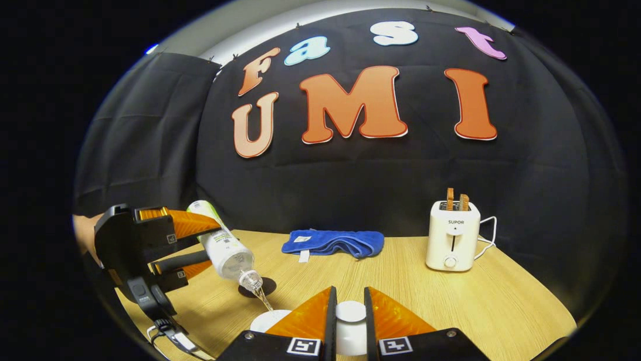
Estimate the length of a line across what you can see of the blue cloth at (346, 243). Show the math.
Real span ≈ 31.8 cm
Opposite edges: (281, 247), (384, 241)
Apparent span = √((384 − 281)² + (247 − 241)²) = 103 px
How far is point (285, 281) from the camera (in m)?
0.373
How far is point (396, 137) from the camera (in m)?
0.491
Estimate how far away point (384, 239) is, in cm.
59.4
